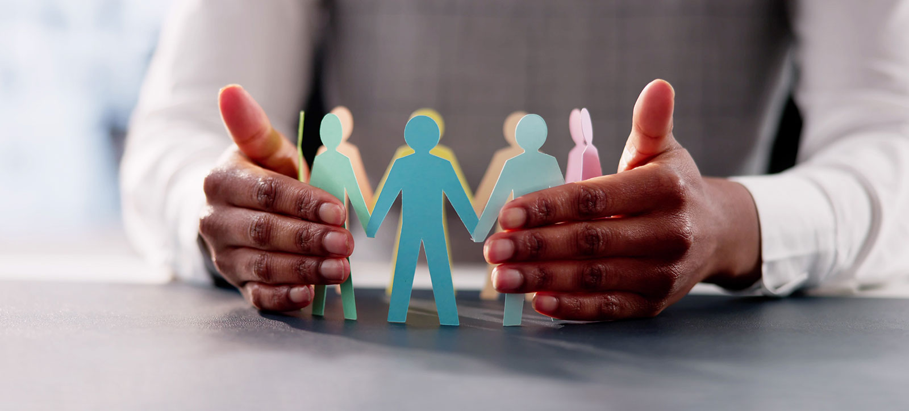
Input: Is the pink paper figure at (577, 147) more than 80 centimetres from where the picture was taken?
Output: No
Input: Straight-line distance, the shirt cuff at (791, 230) to the pink paper figure at (577, 147)? Tell me briefly.
Output: Estimated: 16.0 centimetres.
Input: What distance is the shirt cuff at (791, 230) from the camera at? Tell me briefly.
Output: About 43.7 centimetres.
Input: Check whether pixel (769, 254) lies at a greater depth than the paper figure chain.
Output: Yes
Input: What's the distance to pixel (764, 247) from the camera position? Tell me briefly.
Output: Maybe 42.4 centimetres.
Input: What depth does the camera see pixel (623, 185) at? Tell me briefly.
Output: Approximately 34.1 centimetres.
Input: Camera distance of pixel (875, 194)? Answer in a sentence.
Output: Its depth is about 49.8 centimetres.
